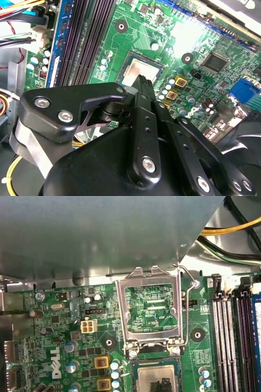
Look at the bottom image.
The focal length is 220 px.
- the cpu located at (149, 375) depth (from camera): 0.178 metres
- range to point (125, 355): 0.187 metres
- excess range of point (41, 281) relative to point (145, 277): 0.040 metres
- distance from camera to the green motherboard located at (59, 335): 0.193 metres
